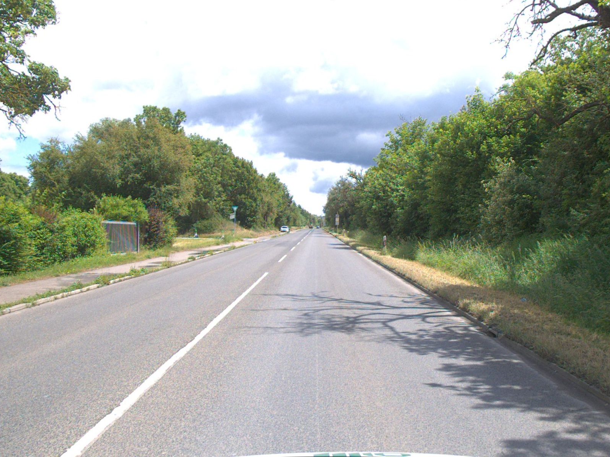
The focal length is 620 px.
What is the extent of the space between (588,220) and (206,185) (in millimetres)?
65764

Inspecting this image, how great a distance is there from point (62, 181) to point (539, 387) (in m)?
35.6

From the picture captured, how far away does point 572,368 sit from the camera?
632 cm

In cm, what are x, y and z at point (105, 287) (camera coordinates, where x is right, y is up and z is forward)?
(-550, -155, 1727)

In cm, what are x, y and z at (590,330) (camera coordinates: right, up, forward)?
(421, -144, 892)

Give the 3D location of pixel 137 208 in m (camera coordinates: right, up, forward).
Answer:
(-9.50, 1.11, 35.32)

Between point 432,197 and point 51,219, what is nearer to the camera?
point 51,219

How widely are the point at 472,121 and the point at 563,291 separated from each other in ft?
64.0

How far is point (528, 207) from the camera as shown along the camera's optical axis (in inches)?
897

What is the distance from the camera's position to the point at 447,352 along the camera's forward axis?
25.2ft

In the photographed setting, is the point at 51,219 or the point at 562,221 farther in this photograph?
the point at 51,219

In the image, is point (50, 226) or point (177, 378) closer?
point (177, 378)

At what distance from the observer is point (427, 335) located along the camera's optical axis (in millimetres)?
8822

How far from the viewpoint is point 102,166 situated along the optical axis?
36.1 meters

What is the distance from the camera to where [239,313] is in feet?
35.8

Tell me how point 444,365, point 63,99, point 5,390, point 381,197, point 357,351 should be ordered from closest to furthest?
point 5,390
point 444,365
point 357,351
point 63,99
point 381,197

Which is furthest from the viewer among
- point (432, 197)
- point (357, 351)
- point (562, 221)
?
point (432, 197)

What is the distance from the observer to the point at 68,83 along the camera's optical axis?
16569mm

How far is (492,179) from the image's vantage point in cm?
2427

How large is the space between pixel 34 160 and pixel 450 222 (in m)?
25.7

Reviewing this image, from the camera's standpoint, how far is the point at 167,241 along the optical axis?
37817 millimetres

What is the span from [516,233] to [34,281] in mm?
16306

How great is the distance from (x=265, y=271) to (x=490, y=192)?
9.94 metres
